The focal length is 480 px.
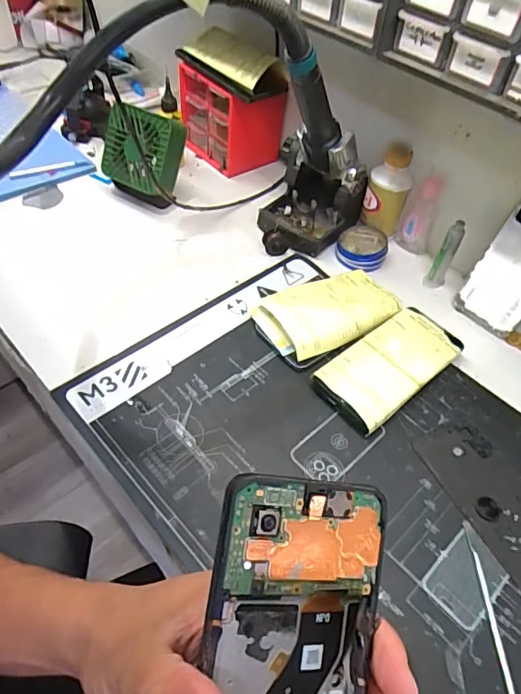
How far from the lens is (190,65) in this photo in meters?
0.638

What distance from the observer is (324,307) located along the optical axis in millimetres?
521

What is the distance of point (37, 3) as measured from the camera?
794mm

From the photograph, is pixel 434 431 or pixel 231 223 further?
pixel 231 223

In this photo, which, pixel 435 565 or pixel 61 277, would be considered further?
pixel 61 277

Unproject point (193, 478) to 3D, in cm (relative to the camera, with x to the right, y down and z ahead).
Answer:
(-5.7, 11.2, 41.3)

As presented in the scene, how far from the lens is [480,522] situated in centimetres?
40.7

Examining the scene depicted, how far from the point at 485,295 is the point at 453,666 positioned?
0.366 metres

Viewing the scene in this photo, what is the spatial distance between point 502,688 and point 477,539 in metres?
0.100

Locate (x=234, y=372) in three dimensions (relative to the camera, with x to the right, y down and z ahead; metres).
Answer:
(-0.026, 0.026, 0.486)

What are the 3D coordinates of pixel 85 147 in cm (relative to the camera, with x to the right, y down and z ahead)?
(-25.3, -28.9, 70.2)

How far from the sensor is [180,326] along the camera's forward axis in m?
0.514

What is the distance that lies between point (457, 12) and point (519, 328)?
0.336 meters

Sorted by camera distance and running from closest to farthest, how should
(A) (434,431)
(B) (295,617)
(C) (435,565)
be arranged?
(B) (295,617), (C) (435,565), (A) (434,431)

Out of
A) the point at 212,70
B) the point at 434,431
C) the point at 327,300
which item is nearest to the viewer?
the point at 434,431

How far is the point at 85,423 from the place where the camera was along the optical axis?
0.434 m

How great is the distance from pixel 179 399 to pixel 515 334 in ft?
1.265

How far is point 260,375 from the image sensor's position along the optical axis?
48.7 cm

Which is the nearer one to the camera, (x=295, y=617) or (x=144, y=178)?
(x=295, y=617)

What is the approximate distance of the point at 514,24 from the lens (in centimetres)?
35.4

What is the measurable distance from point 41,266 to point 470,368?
1.878 feet

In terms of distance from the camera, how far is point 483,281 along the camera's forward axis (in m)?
0.539

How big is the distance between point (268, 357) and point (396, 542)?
209 millimetres
